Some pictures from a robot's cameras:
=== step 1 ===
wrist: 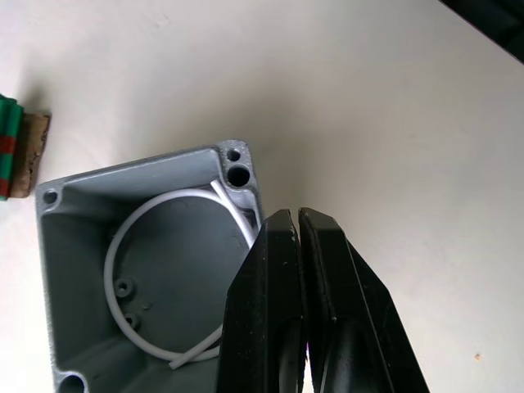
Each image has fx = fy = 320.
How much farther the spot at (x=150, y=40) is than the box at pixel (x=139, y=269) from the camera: 43 mm.
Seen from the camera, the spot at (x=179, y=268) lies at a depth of 126 mm.
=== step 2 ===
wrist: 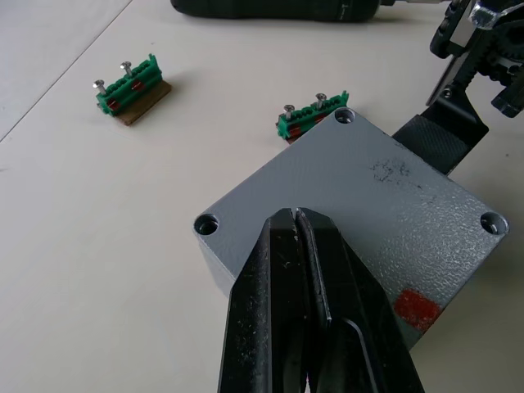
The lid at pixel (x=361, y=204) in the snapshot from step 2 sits 112 mm from the camera.
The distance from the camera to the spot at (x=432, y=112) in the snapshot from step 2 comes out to 147 mm.
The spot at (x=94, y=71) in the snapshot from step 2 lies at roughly 235 mm from the camera.
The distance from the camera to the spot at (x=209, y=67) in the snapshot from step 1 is 163 mm.
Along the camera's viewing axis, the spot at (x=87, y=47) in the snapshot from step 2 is 252 mm out.
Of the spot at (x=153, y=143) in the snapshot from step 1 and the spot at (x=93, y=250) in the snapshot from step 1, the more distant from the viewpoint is the spot at (x=153, y=143) in the snapshot from step 1.
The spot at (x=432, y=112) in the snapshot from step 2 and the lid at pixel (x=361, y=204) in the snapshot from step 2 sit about 70 mm from each other.
